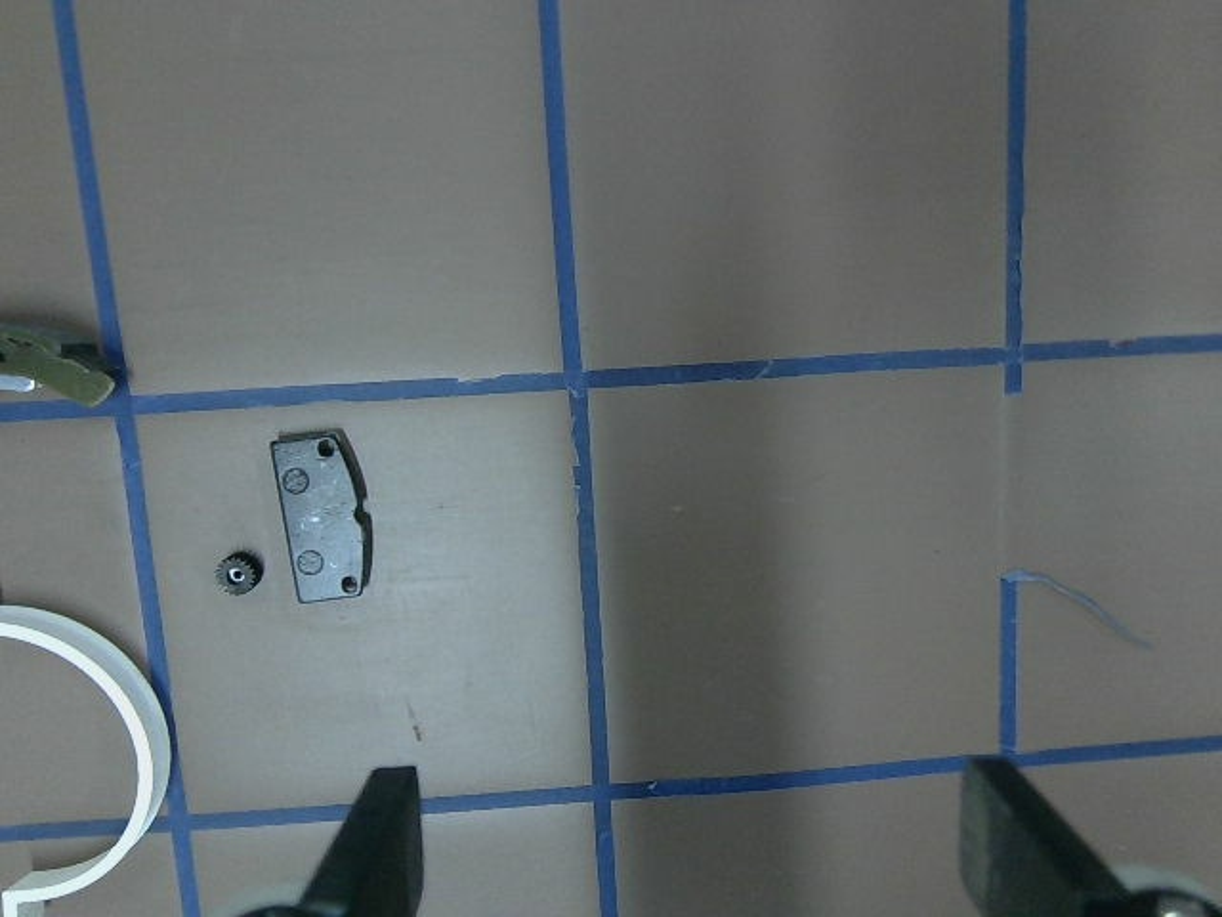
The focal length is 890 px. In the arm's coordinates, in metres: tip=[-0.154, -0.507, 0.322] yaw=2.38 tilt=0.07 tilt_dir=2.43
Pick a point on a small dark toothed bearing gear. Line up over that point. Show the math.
Small dark toothed bearing gear: pixel (239, 572)
Spot straight below the gripper: (604, 501)
Gap right in the image ≈ -0.197 m
Gap up in the image ≈ -0.031 m
Image right, in the arm's axes = (cos(yaw), sin(yaw)) = (cos(2.38), sin(2.38)) = (-0.724, 0.690)
Image up, in the arm's axes = (-sin(yaw), cos(yaw)) = (-0.690, -0.724)
Move = gap right × image right + gap up × image up = -0.197 × (-0.724, 0.690) + (-0.031) × (-0.690, -0.724) = (0.164, -0.113) m
Goal = tip + move = (-0.154, -0.507) + (0.164, -0.113) = (0.010, -0.620) m
Length of the move = √(0.164² + (-0.113)²) = 0.199 m
Lined up to begin with (within 0.02 m)? 0.199 ≥ 0.02, so no
